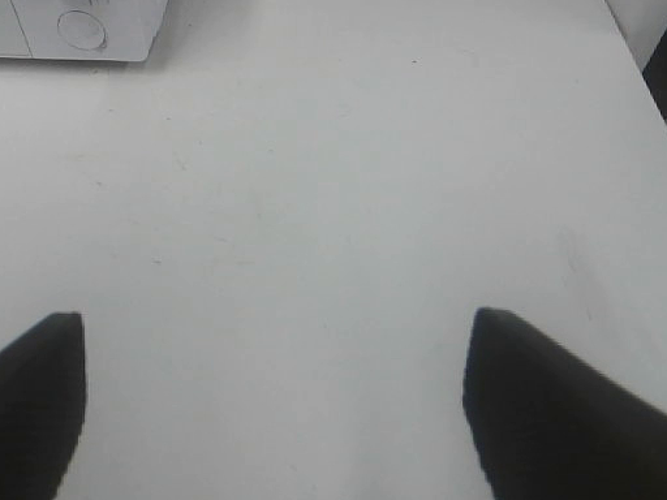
Side to side, the width of the round button near (81, 27) is about 36 mm.
